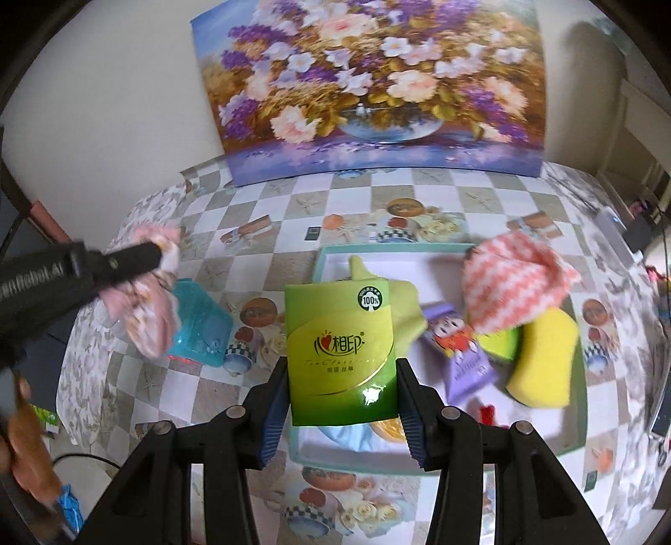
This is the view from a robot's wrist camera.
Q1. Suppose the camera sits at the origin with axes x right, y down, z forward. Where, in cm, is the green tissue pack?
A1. [0.0, 2.5, 10.0]

